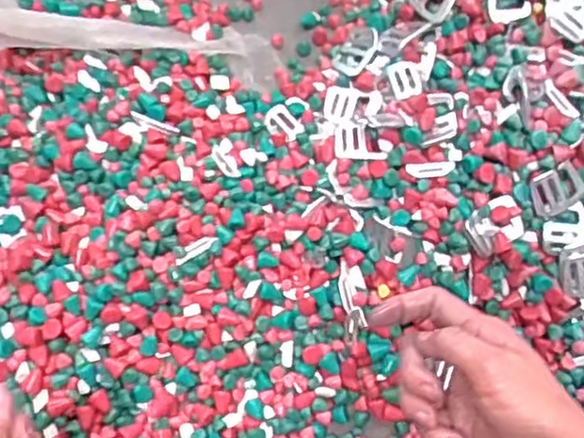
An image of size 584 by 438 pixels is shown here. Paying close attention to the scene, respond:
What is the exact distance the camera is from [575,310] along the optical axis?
20.00 inches

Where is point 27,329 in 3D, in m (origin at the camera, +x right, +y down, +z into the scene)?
(-0.190, 0.080, 0.501)

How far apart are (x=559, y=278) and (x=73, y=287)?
1.207 ft

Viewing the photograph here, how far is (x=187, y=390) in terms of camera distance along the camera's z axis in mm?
512

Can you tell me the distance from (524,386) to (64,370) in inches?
13.01

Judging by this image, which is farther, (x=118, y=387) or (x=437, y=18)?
(x=437, y=18)

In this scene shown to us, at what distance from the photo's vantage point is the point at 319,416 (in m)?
0.499

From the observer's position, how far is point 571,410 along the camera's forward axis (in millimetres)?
323

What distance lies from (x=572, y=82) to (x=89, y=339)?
1.336ft

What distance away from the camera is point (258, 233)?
0.524m

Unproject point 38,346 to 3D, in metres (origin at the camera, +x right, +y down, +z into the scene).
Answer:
(-0.183, 0.092, 0.500)

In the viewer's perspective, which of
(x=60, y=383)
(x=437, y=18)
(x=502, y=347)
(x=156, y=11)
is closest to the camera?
(x=502, y=347)

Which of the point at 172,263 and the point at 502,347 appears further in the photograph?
the point at 172,263

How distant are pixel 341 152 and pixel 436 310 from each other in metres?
0.194

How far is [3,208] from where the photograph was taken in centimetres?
55.5

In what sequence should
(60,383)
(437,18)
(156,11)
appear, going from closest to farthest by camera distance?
(60,383) < (437,18) < (156,11)

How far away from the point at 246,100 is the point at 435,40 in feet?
0.544

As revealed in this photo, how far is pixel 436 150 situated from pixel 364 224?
80 mm

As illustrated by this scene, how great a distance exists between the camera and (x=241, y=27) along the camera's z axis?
2.014 ft

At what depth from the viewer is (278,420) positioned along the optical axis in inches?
19.63

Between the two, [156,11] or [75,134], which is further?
[156,11]

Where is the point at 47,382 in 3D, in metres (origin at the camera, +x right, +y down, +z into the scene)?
(-0.175, 0.118, 0.497)

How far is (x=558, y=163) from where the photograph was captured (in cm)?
50.1
